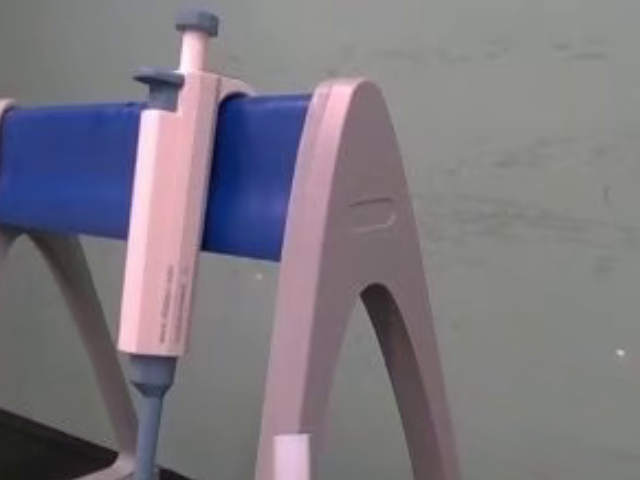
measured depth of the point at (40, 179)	48.6 cm
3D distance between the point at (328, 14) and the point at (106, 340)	38.8 cm
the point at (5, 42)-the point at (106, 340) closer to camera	the point at (106, 340)
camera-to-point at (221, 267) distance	95.4 cm
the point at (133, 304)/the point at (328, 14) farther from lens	the point at (328, 14)
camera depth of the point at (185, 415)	103.6 cm
